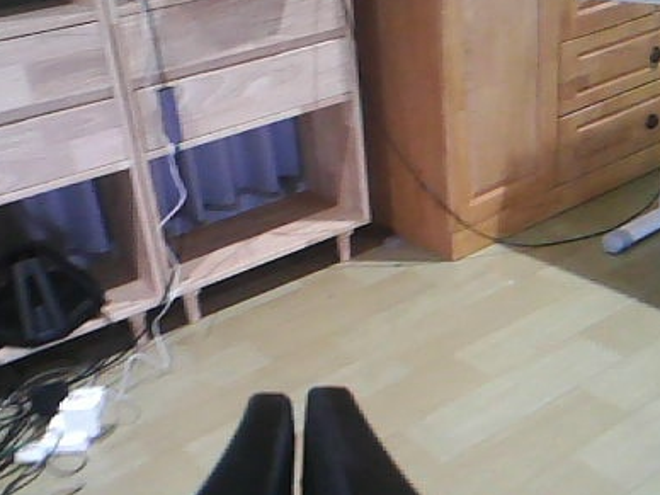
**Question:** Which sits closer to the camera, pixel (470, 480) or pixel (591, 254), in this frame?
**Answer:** pixel (470, 480)

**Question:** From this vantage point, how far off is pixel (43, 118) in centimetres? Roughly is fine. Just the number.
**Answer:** 163

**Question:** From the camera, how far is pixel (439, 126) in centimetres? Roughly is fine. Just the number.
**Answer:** 203

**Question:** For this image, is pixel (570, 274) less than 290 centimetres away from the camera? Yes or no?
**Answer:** yes

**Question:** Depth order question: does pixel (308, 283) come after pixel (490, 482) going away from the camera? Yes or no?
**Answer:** yes

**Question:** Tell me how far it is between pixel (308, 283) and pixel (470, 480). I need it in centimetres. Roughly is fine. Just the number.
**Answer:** 81

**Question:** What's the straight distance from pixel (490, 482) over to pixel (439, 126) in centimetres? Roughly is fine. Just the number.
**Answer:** 90

